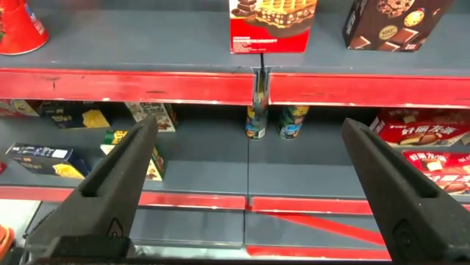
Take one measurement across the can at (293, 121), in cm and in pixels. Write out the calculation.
Physical size ≈ 6.3 cm
Opposite edges: (281, 117), (301, 124)
Size in the image = √((301 - 281)² + (124 - 117)²) = 21 px
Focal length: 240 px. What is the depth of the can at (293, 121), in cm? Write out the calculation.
Depth = focal length × physical size / size in the image = 240 × 6.3 / 21 = 72.0 cm
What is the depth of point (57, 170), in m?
0.641
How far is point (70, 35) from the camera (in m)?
0.348
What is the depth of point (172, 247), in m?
1.060
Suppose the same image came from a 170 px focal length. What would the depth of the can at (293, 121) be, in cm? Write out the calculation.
Depth = focal length × physical size / size in the image = 170 × 6.3 / 21 = 51.0 cm
